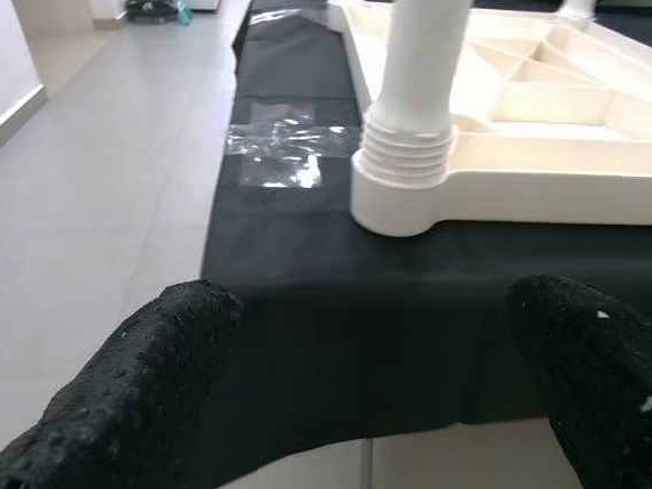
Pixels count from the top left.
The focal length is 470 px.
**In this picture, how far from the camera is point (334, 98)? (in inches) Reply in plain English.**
The distance from the camera to point (334, 98) is 18.3 inches.

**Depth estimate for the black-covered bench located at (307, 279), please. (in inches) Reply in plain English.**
The depth at the black-covered bench located at (307, 279) is 9.8 inches.

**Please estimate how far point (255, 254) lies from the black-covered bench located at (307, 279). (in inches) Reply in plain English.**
A string stretched from point (255, 254) to the black-covered bench located at (307, 279) would measure 1.4 inches.

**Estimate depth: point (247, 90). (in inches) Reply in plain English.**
The distance between the lens and point (247, 90) is 18.6 inches.

